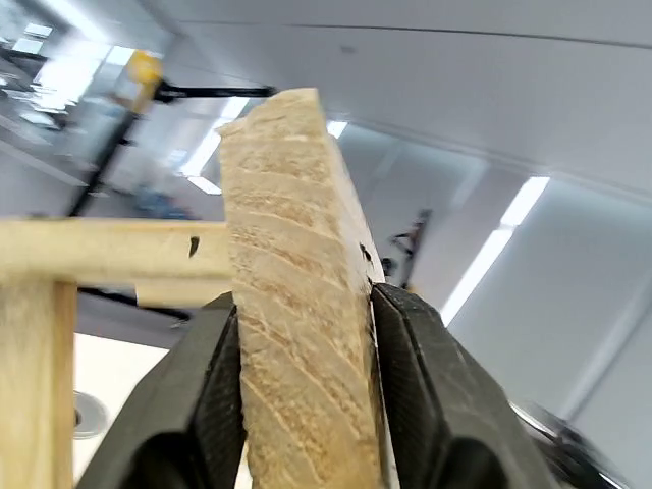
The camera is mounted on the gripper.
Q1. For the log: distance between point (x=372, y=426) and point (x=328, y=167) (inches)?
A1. 2.4

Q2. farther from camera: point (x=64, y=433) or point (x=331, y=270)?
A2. point (x=64, y=433)

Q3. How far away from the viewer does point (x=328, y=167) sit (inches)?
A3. 3.0

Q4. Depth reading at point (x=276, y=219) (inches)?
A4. 3.0

